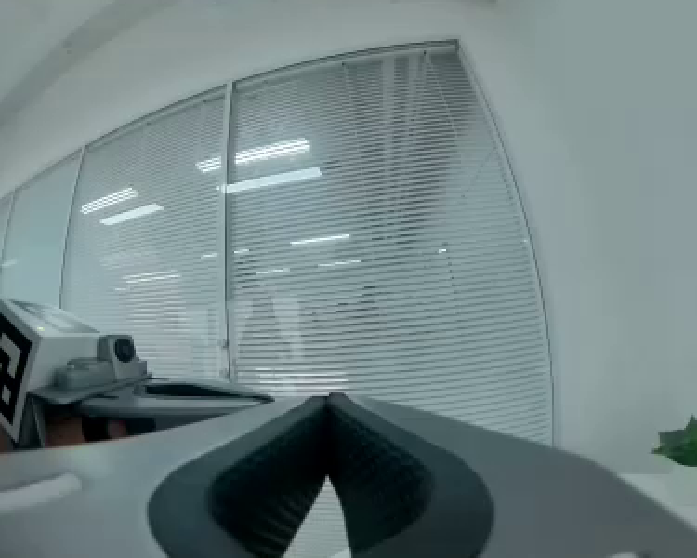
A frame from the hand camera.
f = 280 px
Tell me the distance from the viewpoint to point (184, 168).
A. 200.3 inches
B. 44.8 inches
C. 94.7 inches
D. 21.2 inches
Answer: B. 44.8 inches
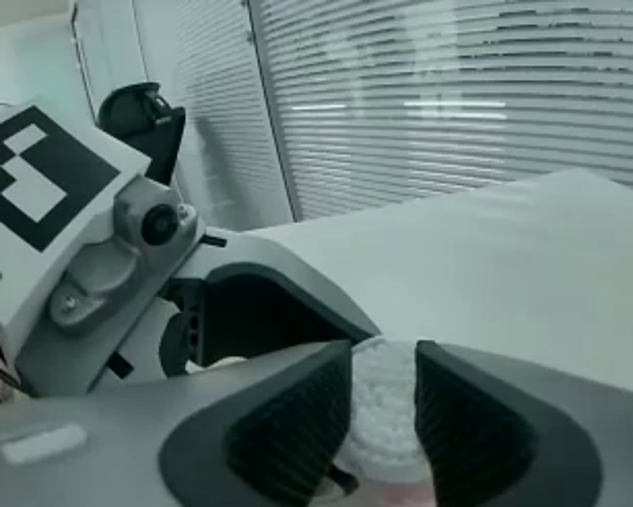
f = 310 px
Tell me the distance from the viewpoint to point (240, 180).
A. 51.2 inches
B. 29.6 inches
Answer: A. 51.2 inches
